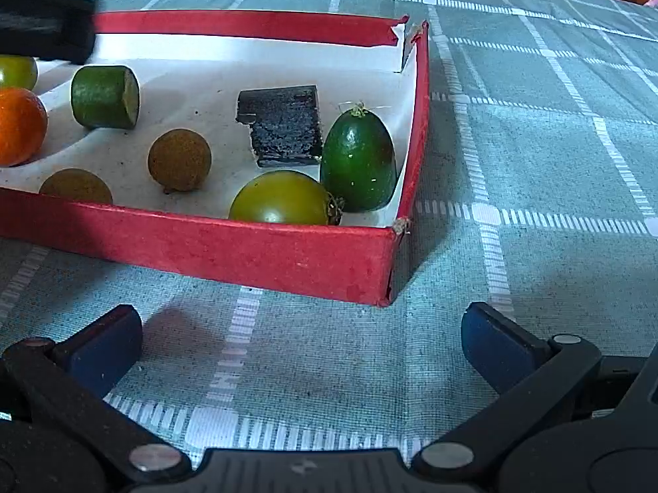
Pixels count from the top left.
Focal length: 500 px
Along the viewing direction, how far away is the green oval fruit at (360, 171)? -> That's 187 millimeters.
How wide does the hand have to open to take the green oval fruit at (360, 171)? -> My estimate is 29 millimeters.
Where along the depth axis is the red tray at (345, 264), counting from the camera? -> Close to 151 millimeters.
